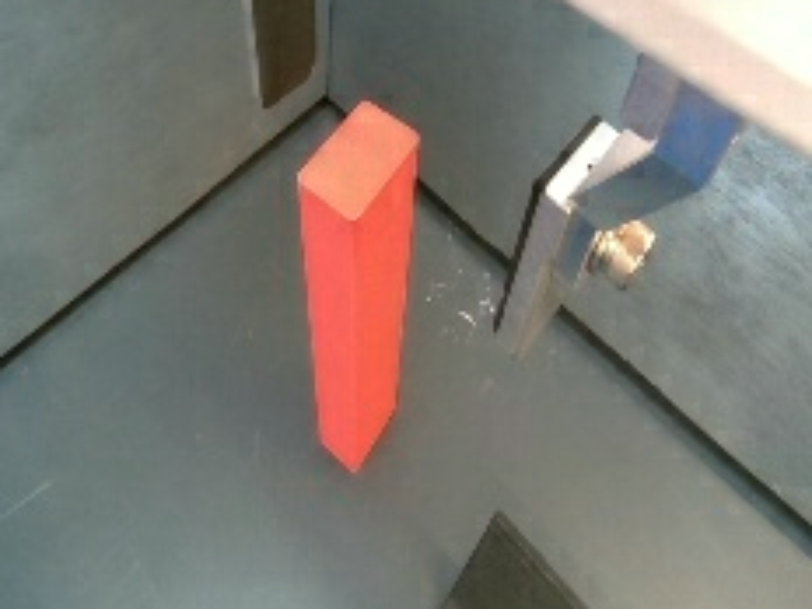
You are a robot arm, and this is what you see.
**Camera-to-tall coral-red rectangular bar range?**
0.197 meters

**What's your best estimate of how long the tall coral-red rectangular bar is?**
0.150 meters

